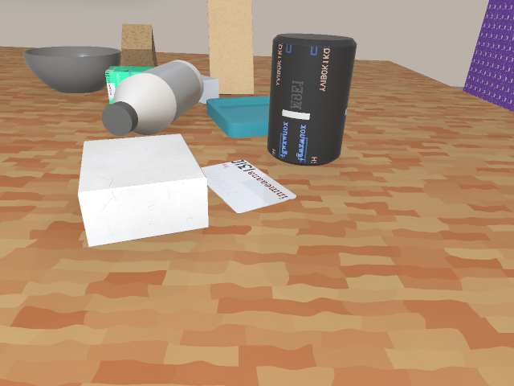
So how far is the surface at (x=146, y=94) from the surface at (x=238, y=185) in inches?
5.8

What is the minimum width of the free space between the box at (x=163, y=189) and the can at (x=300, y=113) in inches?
3.5

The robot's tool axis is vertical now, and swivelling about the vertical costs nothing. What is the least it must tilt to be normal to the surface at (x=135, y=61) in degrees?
53

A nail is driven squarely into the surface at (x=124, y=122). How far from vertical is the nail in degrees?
90

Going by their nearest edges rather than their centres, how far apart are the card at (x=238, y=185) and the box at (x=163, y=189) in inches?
0.4

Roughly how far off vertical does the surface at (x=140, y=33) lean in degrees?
53

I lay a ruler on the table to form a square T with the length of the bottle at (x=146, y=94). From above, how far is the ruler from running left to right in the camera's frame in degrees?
8

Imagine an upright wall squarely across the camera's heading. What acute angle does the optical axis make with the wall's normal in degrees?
27

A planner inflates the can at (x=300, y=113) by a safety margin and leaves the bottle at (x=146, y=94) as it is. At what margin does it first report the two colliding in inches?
4.2

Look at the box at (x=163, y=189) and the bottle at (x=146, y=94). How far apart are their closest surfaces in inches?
2.3

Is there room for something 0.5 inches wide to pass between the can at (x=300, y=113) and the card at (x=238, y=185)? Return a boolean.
true

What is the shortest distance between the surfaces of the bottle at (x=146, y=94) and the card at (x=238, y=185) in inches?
2.9

